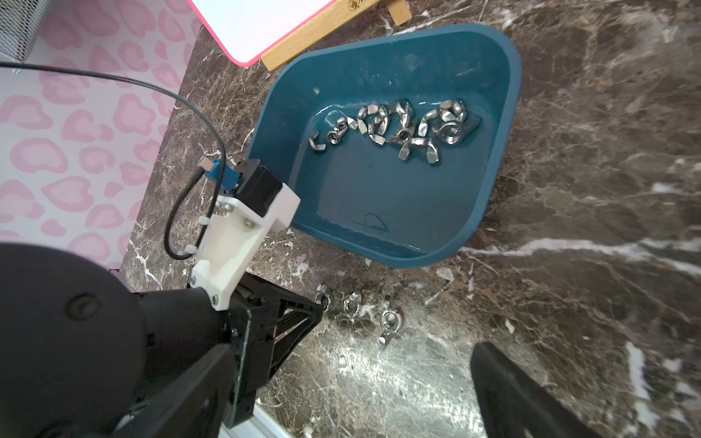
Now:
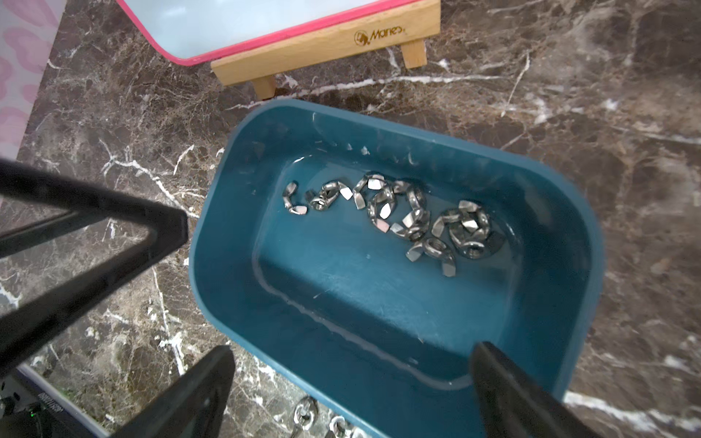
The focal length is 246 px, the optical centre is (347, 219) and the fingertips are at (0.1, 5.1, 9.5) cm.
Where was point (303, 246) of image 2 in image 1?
[324, 173]
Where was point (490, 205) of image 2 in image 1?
[464, 98]
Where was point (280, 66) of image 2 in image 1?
[303, 44]
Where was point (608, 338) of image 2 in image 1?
[588, 182]
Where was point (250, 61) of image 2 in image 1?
[283, 46]
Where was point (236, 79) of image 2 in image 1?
[276, 63]
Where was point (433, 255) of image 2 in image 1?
[419, 149]
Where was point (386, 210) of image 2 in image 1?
[382, 127]
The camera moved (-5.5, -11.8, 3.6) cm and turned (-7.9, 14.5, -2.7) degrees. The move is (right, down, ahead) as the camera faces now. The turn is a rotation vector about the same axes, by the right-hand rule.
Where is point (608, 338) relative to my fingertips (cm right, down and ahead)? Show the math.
In image 1: (588, 182)
Lens distortion: small
Without the rotation = (588, 182) rotated by (7.9, -14.5, 2.7) degrees = (494, 165)
Parallax in y = 165 - 338 = -173 px
Pixels from centre = 165 - 219 = -54 px
Depth = (focal length · move down - pixels from centre · move ahead) / parallax = (246 · (-11.8) - (-54) · 3.6) / (-173) = (-2902.8 - (-194.4)) / (-173) = -2708.4 / (-173) = 15.7 cm
Right of the camera ≈ 16.8 cm
Down from the camera ≈ 7.1 cm
Offset = (right, down, depth) - fingertips = (16.8, 7.1, 15.7) - (0.1, 5.1, 9.5) = (16.7, 2.0, 6.2) cm
Between the fingers? no
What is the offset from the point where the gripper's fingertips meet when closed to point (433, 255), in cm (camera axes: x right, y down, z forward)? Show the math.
In image 1: (419, 149)
Lens distortion: small
Without the rotation = (419, 149) rotated by (7.9, -14.5, 2.7) degrees = (361, 117)
Parallax in y = 117 - 255 = -138 px
Pixels from centre = 117 - 219 = -102 px
Depth = (focal length · move down - pixels from centre · move ahead) / parallax = (246 · (-11.8) - (-102) · 3.6) / (-138) = (-2902.8 - (-367.2)) / (-138) = -2535.6 / (-138) = 18.4 cm
Right of the camera ≈ 6.4 cm
Down from the camera ≈ 2.5 cm
Offset = (right, down, depth) - fingertips = (6.4, 2.5, 18.4) - (0.1, 5.1, 9.5) = (6.3, -2.6, 8.9) cm
Between the fingers? no
